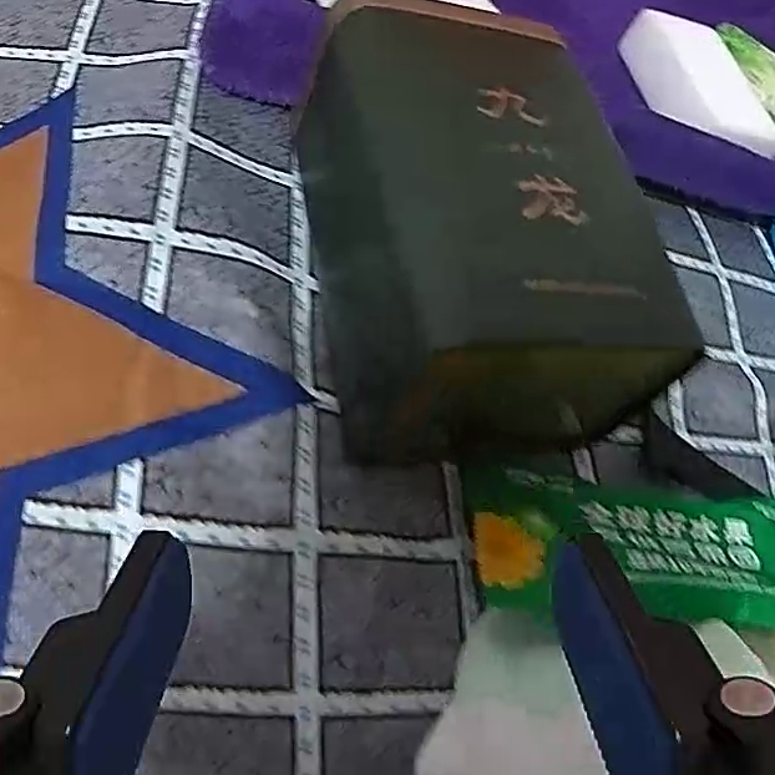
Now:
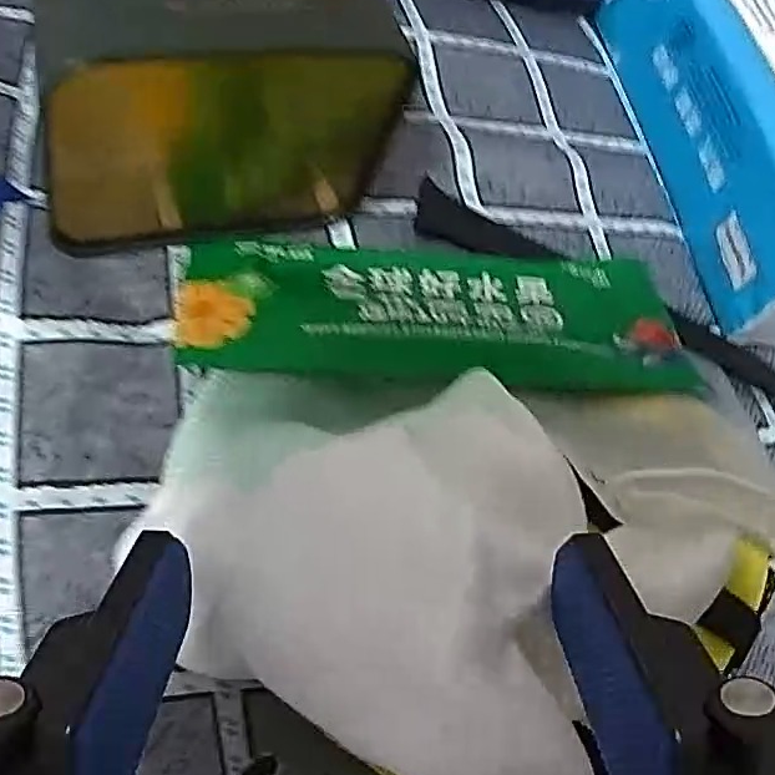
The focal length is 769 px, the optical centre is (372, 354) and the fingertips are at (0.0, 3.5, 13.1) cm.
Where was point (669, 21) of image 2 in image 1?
out of view
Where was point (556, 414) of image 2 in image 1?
[761, 653]
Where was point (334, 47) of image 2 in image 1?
[658, 342]
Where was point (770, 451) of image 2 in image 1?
out of view
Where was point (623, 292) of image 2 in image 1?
out of view
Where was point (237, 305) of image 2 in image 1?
[530, 546]
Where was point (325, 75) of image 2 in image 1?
[641, 355]
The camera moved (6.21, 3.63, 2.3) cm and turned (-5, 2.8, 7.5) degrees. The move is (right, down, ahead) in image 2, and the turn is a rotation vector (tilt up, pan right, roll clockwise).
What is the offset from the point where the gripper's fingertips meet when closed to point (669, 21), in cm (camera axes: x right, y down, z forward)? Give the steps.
In image 1: out of view, so can't triangulate
Depth by eye ≈ 24.5 cm
Right of the camera ≈ 10.8 cm
Down from the camera ≈ -12.1 cm
From the fingertips = (right, down, depth) - fingertips = (10.8, -12.1, 24.5) - (0.0, 3.5, 13.1) = (10.8, -15.6, 11.4) cm
Between the fingers? no
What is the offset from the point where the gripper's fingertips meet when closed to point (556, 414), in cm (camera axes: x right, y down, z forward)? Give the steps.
In image 1: (761, 653)
Lens distortion: too large to triangulate
Depth by eye ≈ 15.8 cm
Right of the camera = (x - centre x) × depth / focal length = (556 - 372) × 15.8 / 769 = 3.8 cm
Down from the camera = (y - centre y) × depth / focal length = (414 - 354) × 15.8 / 769 = 1.2 cm
From the fingertips = (right, down, depth) - fingertips = (3.8, 1.2, 15.8) - (0.0, 3.5, 13.1) = (3.8, -2.3, 2.7) cm
Between the fingers? no
